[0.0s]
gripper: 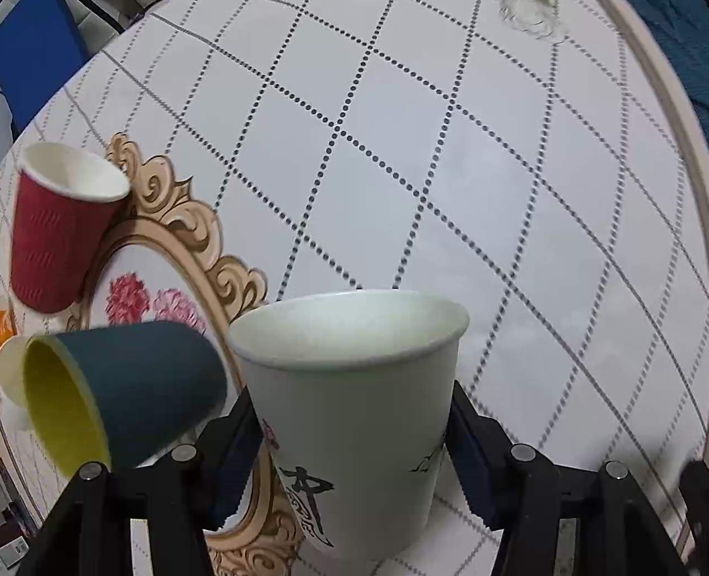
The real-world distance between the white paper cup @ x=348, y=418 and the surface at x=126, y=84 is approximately 30.7 cm.
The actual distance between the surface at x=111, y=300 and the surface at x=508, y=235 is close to 26.4 cm.
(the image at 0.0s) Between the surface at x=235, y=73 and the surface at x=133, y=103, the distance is 9.7 cm.
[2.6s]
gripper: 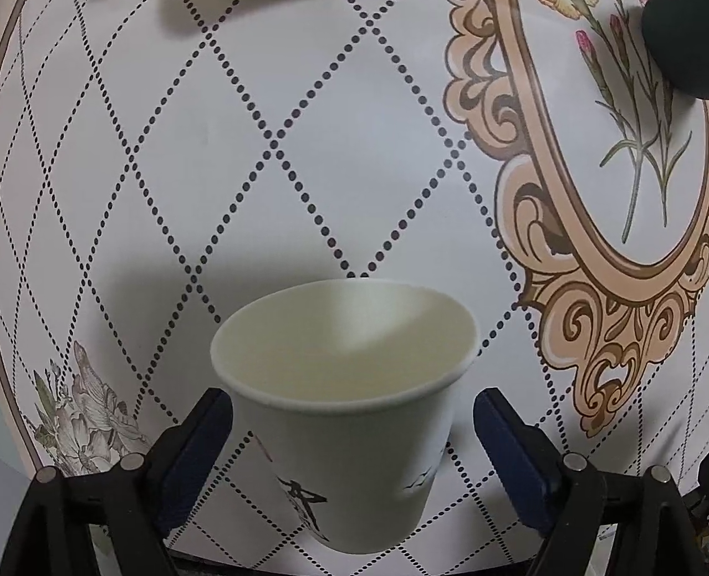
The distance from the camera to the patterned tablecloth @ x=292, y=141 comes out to 11.7 cm.
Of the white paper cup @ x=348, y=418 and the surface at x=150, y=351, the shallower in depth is the white paper cup @ x=348, y=418.
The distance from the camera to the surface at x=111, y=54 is 10.4 cm.
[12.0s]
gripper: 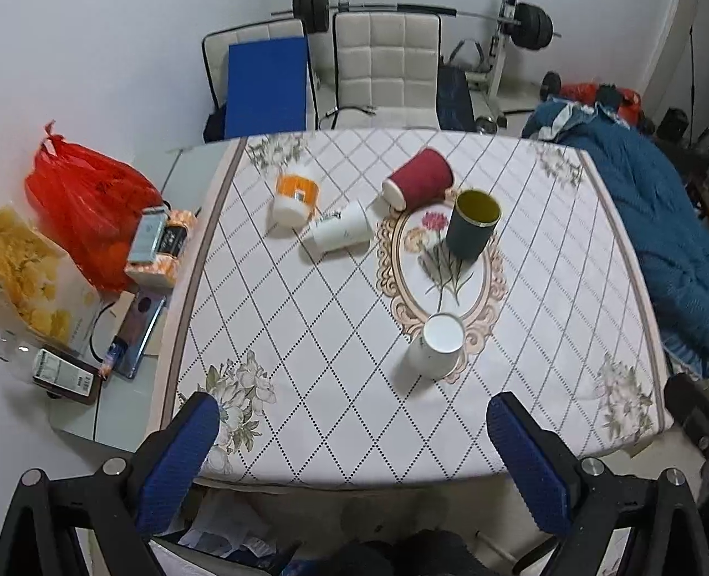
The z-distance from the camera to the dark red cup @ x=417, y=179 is 54.5 cm.
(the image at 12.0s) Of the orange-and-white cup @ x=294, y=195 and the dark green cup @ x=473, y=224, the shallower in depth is the dark green cup.
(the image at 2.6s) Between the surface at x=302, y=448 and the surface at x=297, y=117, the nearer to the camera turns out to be the surface at x=302, y=448.
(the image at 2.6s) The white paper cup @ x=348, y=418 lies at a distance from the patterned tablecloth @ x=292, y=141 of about 9.8 cm.
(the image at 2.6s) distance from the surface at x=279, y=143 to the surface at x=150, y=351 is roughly 10.9 cm
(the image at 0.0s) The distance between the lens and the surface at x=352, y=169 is 17.6 cm.
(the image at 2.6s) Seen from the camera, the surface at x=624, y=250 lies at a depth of 12.1 cm.
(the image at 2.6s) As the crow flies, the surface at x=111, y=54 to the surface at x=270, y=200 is 12.2 cm.
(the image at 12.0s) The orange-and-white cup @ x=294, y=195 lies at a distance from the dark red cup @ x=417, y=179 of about 20.6 cm.
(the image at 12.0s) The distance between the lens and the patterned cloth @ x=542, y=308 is 49.6 cm.
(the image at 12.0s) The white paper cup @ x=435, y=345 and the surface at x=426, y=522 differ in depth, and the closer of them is the white paper cup @ x=435, y=345.
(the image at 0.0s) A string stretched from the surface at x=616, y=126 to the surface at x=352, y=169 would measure 17.5 cm.
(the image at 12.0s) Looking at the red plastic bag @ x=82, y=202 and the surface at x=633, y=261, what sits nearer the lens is the red plastic bag @ x=82, y=202.
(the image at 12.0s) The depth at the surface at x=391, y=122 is 119.5 cm.
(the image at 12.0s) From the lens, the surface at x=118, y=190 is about 49.2 cm away.
